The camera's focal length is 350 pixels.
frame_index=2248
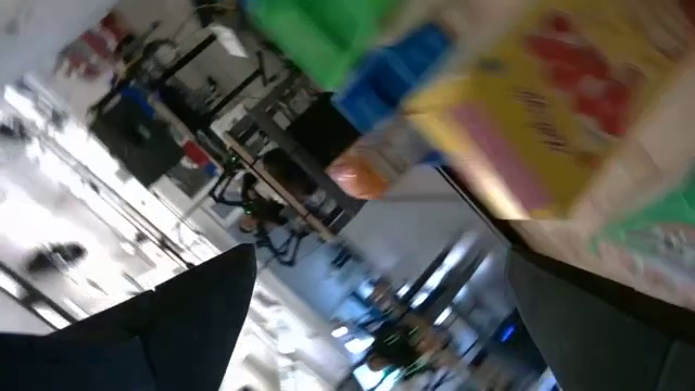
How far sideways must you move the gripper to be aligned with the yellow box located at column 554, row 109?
right 2.7 inches
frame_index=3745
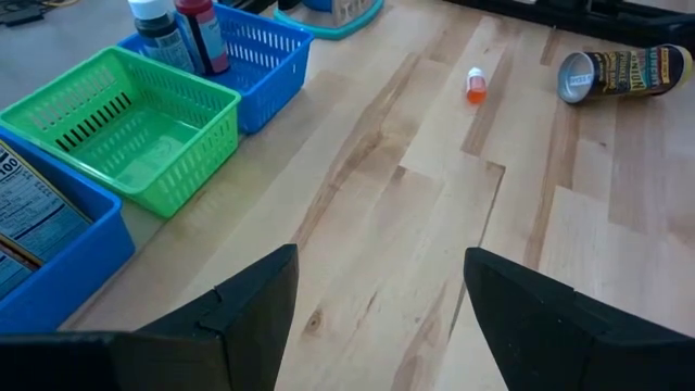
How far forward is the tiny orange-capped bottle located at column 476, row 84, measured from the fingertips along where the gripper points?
approximately 11.2 inches
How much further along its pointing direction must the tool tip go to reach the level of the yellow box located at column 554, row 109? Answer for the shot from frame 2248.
approximately 1.7 inches
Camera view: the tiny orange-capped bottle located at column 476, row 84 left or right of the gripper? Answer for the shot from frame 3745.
right
